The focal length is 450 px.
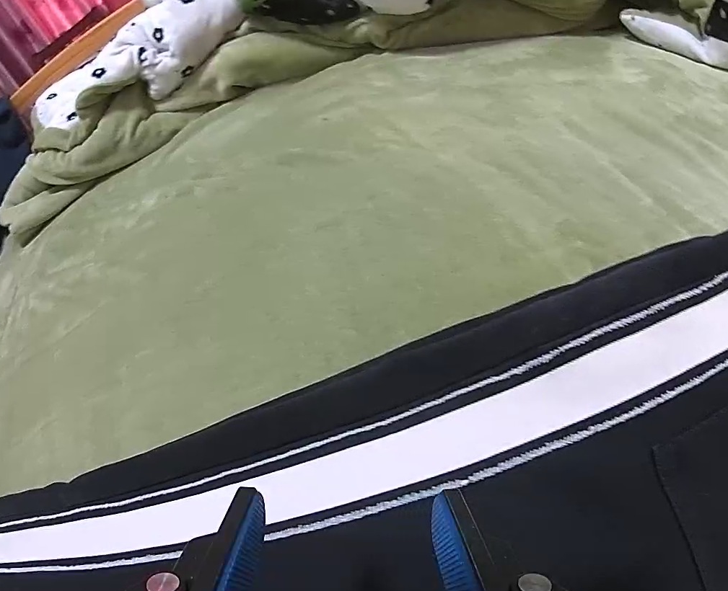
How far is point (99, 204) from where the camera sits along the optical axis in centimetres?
60.6

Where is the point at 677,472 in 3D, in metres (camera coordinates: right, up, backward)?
(0.137, -0.067, -0.145)

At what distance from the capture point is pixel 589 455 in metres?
0.165

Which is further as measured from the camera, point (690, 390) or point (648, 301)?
point (648, 301)

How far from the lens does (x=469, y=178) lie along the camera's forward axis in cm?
33.9

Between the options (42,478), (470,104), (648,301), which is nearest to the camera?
(648,301)

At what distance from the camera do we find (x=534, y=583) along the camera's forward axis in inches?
2.69

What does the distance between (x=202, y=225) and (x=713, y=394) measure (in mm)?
434

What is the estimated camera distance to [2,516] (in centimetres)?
24.5

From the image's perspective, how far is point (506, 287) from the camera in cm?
26.1

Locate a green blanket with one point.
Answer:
(109, 127)

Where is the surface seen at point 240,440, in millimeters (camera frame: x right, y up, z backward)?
(-66, -76, -222)

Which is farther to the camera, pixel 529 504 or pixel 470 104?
pixel 470 104

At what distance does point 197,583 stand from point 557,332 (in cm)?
18.8

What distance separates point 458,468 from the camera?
18.0 cm

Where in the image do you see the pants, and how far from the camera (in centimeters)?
(556, 531), 15.1 centimeters

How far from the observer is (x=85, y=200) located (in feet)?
2.145

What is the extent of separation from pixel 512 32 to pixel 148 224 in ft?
1.777

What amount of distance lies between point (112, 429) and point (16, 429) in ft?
0.580
